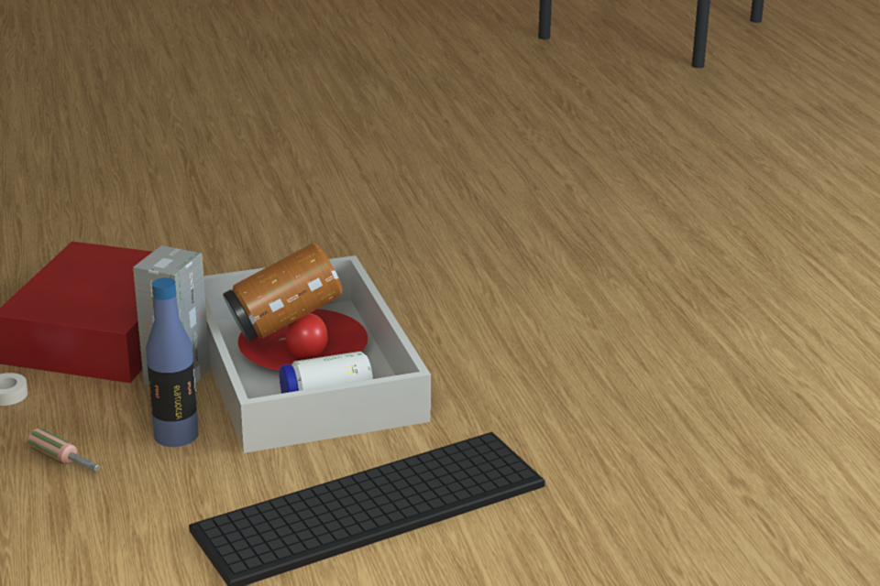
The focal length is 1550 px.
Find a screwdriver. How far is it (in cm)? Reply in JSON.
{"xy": [58, 449], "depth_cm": 201.2}
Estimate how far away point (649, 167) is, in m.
2.922
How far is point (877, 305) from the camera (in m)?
2.438
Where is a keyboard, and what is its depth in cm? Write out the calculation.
Pixel: (362, 509)
Opposite edges: (208, 557), (523, 461)
Apparent size = √((523 - 208)² + (557 - 461)²) = 329 px
Real size ≈ 43.2 cm
Depth = focal length × real size / apparent size = 1550 × 43.2 / 329 = 203.5 cm
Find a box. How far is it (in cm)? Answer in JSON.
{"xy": [77, 315], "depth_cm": 221.3}
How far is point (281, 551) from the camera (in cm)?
183.5
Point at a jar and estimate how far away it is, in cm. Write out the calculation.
Pixel: (283, 292)
Opposite edges: (235, 318), (332, 265)
Apparent size = √((332 - 235)² + (318 - 265)²) = 111 px
Real size ≈ 15.6 cm
Depth = focal length × real size / apparent size = 1550 × 15.6 / 111 = 217.8 cm
